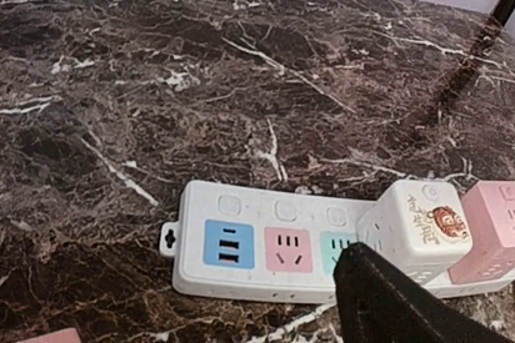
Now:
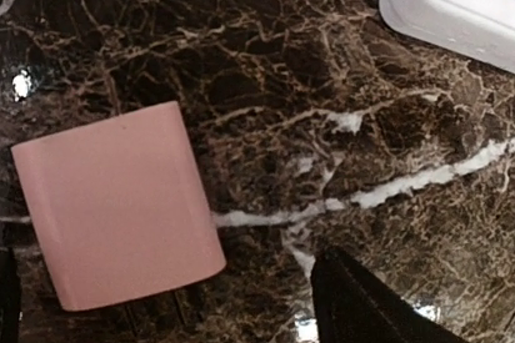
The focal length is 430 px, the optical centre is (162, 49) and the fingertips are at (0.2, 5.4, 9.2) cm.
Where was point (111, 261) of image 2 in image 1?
out of view
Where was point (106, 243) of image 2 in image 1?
out of view
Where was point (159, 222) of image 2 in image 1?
out of view
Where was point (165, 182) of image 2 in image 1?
out of view
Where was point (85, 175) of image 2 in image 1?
out of view
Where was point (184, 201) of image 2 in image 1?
out of view
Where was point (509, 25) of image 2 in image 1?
[233, 281]
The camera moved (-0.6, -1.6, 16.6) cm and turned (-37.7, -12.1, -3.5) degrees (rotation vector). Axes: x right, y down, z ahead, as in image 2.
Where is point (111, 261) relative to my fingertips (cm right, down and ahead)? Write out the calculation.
Match in image 1: out of view, so can't triangulate
Depth by eye ≈ 8.6 cm
Right of the camera ≈ -1.1 cm
Down from the camera ≈ 4.7 cm
Offset = (right, down, depth) - fingertips = (-1.1, 4.7, 8.6) - (0.2, 5.4, 9.2) = (-1.3, -0.7, -0.6) cm
Between the fingers? yes
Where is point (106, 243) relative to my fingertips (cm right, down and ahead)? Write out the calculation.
Match in image 1: out of view, so can't triangulate
Depth by eye ≈ 8.7 cm
Right of the camera ≈ -1.2 cm
Down from the camera ≈ 4.3 cm
Offset = (right, down, depth) - fingertips = (-1.2, 4.3, 8.7) - (0.2, 5.4, 9.2) = (-1.4, -1.1, -0.5) cm
Between the fingers? maybe
